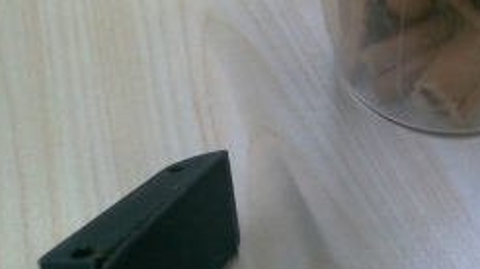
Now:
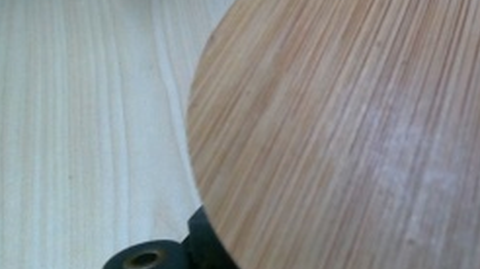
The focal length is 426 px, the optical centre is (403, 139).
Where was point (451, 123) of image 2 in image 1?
out of view
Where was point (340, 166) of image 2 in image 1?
out of view
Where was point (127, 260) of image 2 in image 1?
on the gripper
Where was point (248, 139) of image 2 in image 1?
out of view
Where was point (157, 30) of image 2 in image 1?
out of view
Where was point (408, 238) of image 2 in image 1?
out of view
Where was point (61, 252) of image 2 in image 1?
out of view
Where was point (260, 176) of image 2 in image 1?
out of view
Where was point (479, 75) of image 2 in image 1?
out of view
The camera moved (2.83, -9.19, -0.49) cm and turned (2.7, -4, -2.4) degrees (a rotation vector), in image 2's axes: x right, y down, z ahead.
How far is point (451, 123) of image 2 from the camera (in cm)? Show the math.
In image 1: out of view, so can't triangulate
Depth by eye ≈ 6.6 cm
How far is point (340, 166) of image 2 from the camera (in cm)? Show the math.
In image 1: out of view, so can't triangulate
Depth by eye ≈ 6.3 cm
